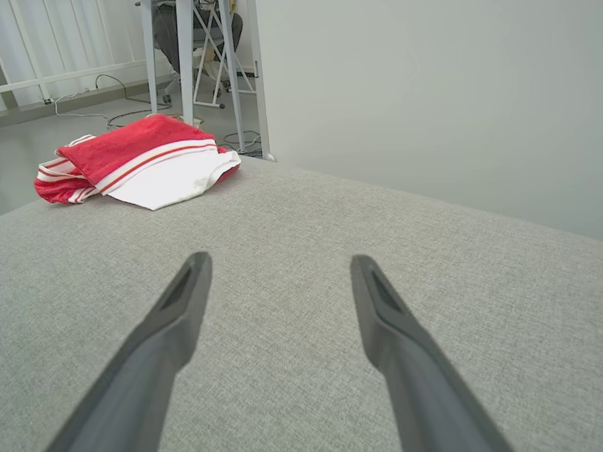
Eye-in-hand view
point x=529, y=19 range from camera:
17.8 inches.
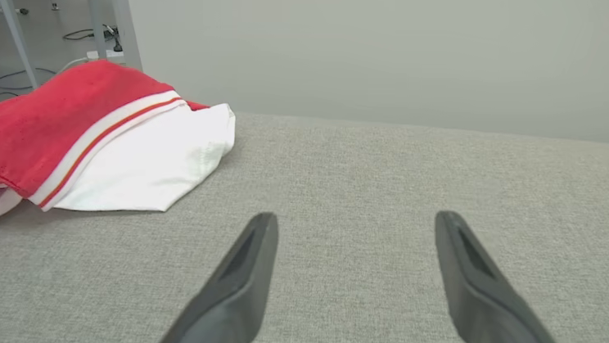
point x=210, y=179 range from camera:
13.2 inches.
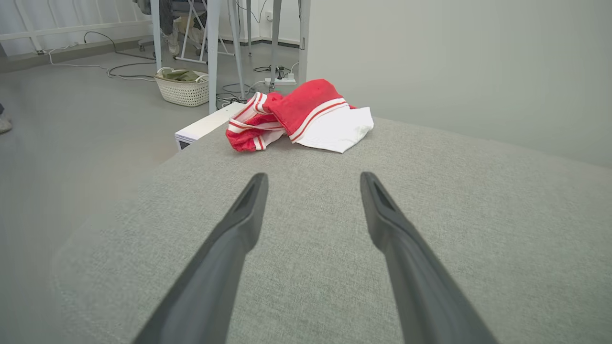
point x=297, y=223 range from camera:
9.8 inches.
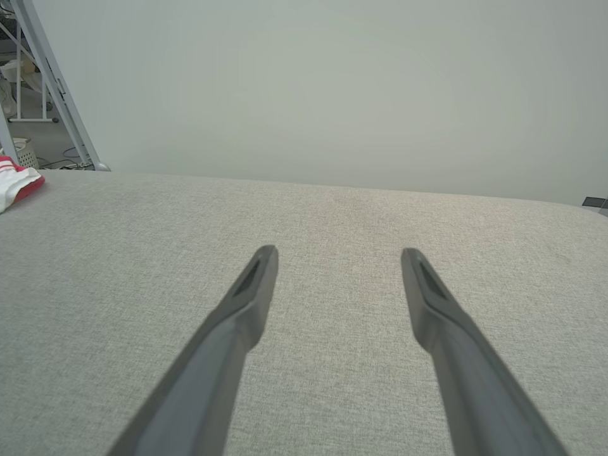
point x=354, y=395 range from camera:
8.1 inches.
